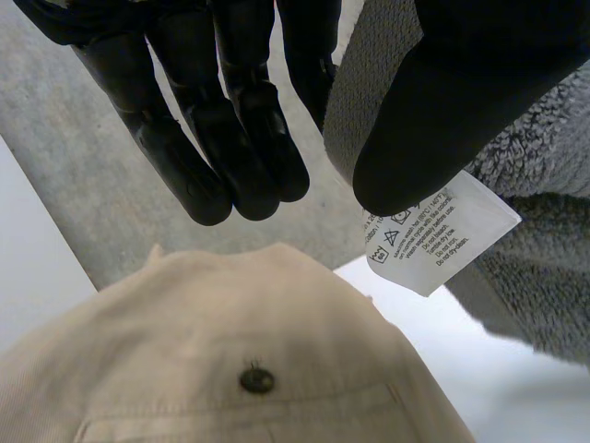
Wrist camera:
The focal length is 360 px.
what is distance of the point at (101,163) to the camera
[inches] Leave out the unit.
20.3
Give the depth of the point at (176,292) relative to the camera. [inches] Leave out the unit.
9.7
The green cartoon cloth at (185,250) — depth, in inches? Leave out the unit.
can't see any green cartoon cloth
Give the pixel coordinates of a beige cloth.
(230,360)
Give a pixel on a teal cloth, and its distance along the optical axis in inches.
no teal cloth visible
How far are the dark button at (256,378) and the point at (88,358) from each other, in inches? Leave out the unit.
2.9
